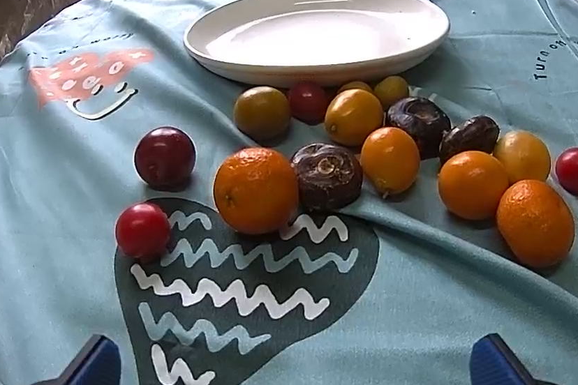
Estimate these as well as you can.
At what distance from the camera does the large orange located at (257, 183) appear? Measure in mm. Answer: The depth is 213 mm.
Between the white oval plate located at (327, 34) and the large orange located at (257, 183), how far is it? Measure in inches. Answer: Around 10.6 in.
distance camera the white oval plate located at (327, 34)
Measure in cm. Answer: About 41.6 cm.
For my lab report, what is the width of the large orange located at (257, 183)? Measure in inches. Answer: Something like 1.7 in.
